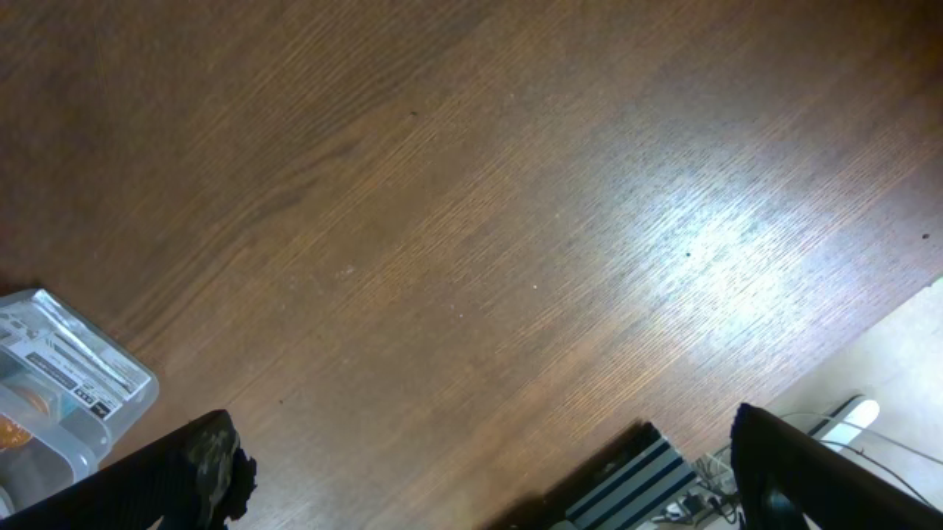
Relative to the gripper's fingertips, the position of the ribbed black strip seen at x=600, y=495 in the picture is lower.
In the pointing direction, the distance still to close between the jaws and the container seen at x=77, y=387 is 15.9 cm.
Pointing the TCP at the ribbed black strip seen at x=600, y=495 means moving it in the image down.
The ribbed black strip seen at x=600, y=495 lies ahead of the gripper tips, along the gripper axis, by 20.8 cm.
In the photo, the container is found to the left of the gripper.
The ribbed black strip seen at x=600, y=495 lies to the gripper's right.
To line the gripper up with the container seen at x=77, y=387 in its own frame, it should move 24.1 cm left and 12.0 cm down.
